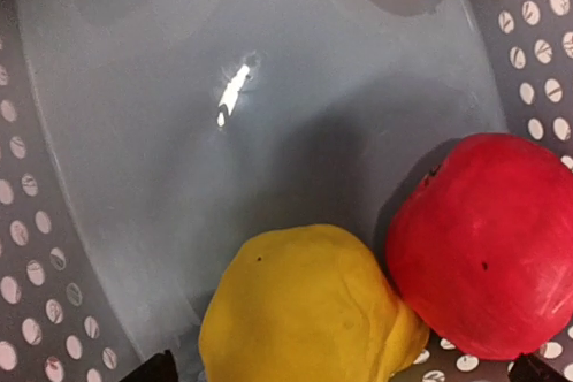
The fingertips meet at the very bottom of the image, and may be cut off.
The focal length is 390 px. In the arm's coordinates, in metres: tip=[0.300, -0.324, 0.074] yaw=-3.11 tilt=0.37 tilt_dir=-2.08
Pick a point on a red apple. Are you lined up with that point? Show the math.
Red apple: pixel (496, 250)
Spot straight below the gripper: (342, 375)
Error right in the picture ~ 0.043 m
Error up in the picture ~ 0.032 m
Picture right, in the arm's axes = (cos(yaw), sin(yaw)) = (cos(-3.11), sin(-3.11)) = (-1.000, -0.032)
Picture up, in the arm's axes = (-sin(yaw), cos(yaw)) = (0.032, -1.000)
Move = error right * picture right + error up * picture up = 0.043 * (-1.000, -0.032) + 0.032 * (0.032, -1.000) = (-0.042, -0.033) m
Goal = tip + move = (0.300, -0.324) + (-0.042, -0.033) = (0.258, -0.357) m
Length of the move = sqrt((-0.042)**2 + (-0.033)**2) = 0.053 m
Lined up (within 0.02 m)? 0.053 >= 0.02, so no
